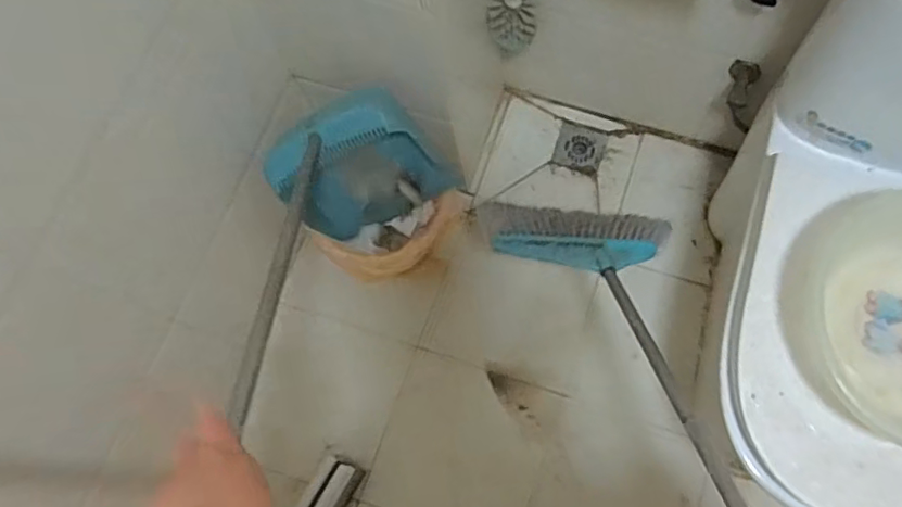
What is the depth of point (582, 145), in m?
1.444
